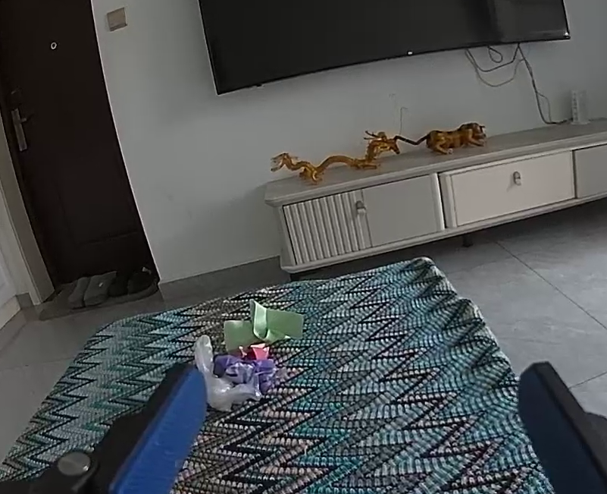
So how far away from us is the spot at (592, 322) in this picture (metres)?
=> 1.167m
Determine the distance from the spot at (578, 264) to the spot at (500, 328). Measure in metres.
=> 0.504m
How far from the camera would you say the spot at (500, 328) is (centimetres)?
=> 128.6cm
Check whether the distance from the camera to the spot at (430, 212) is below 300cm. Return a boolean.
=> true
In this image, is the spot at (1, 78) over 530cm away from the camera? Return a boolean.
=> false
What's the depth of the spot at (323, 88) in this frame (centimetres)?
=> 181.9cm
